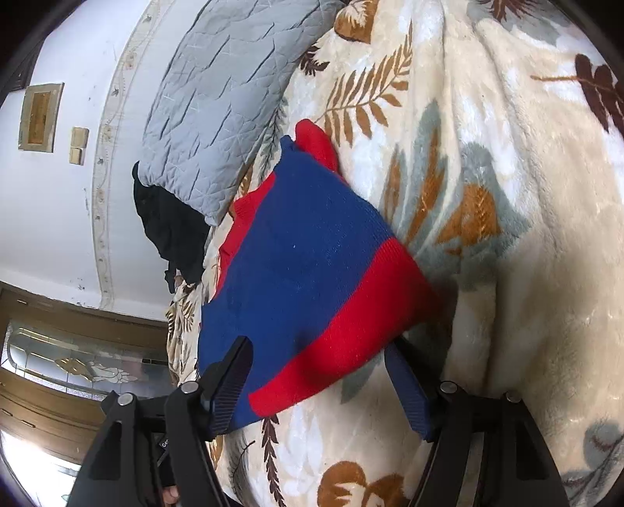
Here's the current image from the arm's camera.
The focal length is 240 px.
The surface at (246,113) sits 13.2 inches from the camera.
The surface at (312,424) appears at a camera distance of 6.1 inches.
Comparing how far the surface at (156,227) and the surface at (343,138) are from the camera, the farther is the surface at (156,227).
The distance between the lens and the surface at (295,380) is 6.2 inches.
From the lens, the surface at (298,379) is about 6.1 inches away.
